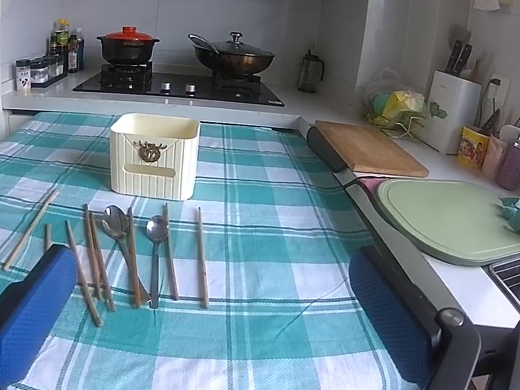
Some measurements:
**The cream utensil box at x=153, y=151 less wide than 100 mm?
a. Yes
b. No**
b.

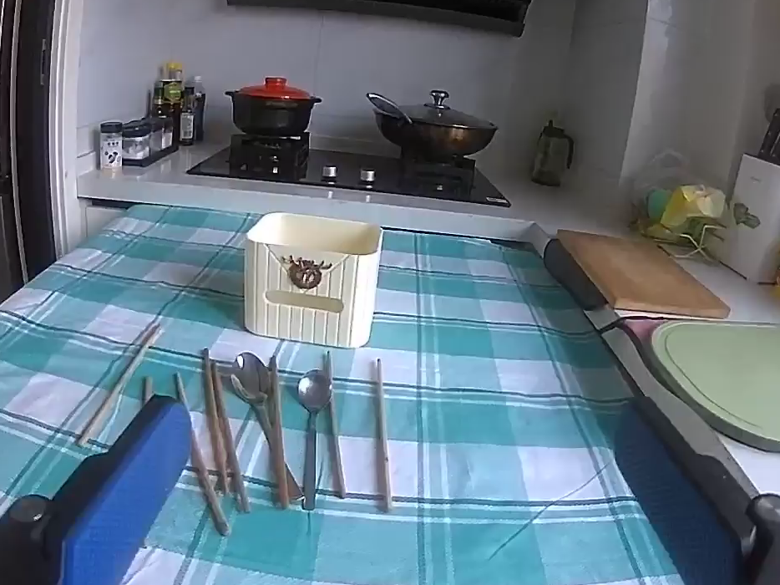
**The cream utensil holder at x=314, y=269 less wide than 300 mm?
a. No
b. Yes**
b.

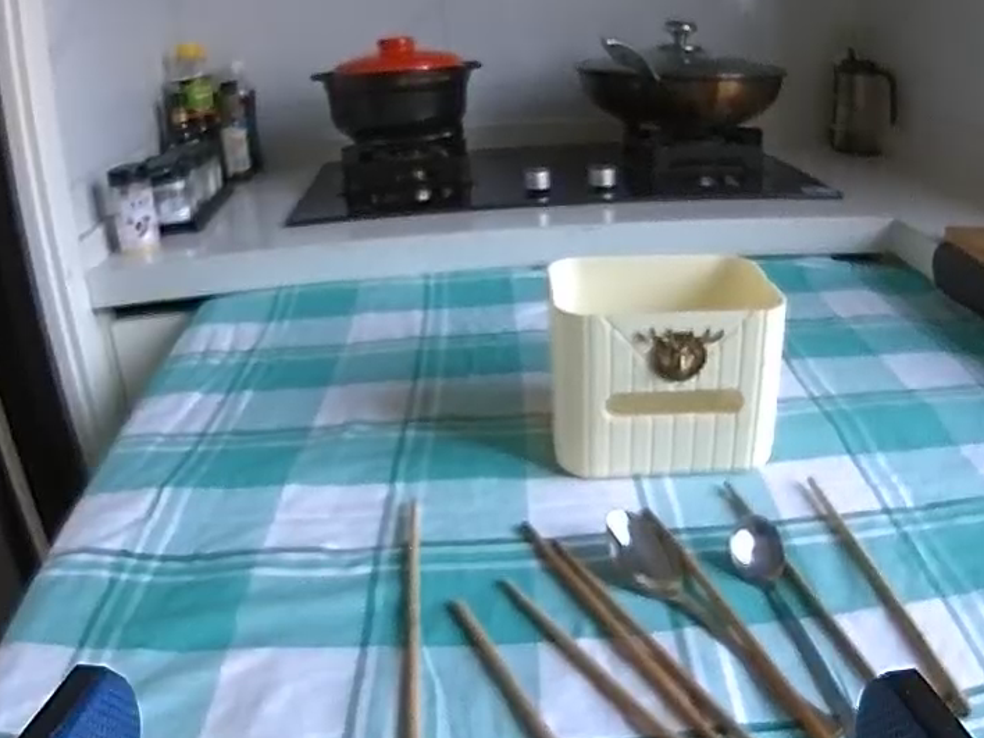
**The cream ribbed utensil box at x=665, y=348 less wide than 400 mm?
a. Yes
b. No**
a.

